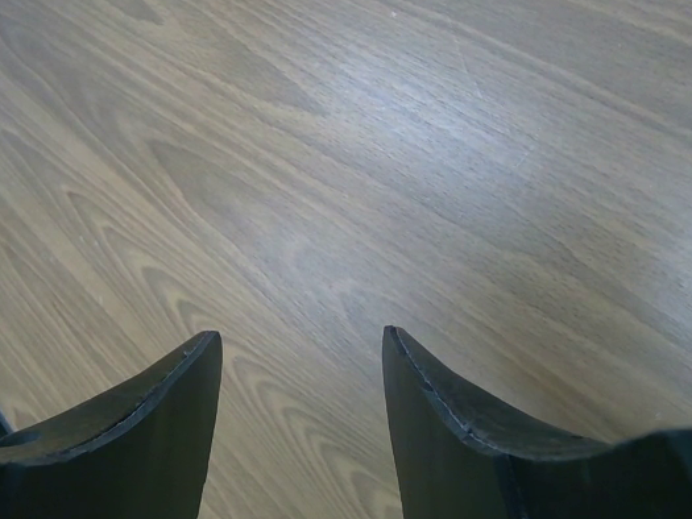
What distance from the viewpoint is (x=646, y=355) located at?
7.55 inches

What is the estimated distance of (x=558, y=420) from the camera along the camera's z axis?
205mm

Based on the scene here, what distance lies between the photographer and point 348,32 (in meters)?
0.249

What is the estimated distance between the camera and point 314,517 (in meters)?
0.254

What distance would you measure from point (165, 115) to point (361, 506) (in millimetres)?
240

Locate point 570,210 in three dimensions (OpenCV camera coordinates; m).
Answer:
(0.086, -0.019, 0.205)

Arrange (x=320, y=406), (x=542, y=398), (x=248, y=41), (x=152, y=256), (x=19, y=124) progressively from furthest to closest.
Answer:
(x=19, y=124) > (x=152, y=256) > (x=248, y=41) > (x=320, y=406) > (x=542, y=398)

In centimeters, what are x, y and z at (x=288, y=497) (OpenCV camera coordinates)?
(-3.0, 12.2, 26.1)

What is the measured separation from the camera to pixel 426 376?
104 millimetres

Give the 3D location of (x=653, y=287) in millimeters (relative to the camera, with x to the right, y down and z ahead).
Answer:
(110, 10, 192)

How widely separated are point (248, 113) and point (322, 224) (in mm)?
76

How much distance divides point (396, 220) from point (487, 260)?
0.144ft

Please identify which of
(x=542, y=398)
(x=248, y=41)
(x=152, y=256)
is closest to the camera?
(x=542, y=398)

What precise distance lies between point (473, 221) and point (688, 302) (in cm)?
8.1

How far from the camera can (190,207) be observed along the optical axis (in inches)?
11.57

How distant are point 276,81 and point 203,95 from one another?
0.050m

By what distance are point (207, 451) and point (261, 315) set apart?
0.146 meters

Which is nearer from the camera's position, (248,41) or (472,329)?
(472,329)

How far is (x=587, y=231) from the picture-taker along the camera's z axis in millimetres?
202

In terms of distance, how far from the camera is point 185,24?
0.977 ft

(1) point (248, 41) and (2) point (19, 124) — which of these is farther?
(2) point (19, 124)

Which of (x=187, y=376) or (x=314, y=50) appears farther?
(x=314, y=50)

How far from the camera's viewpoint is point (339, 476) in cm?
24.8
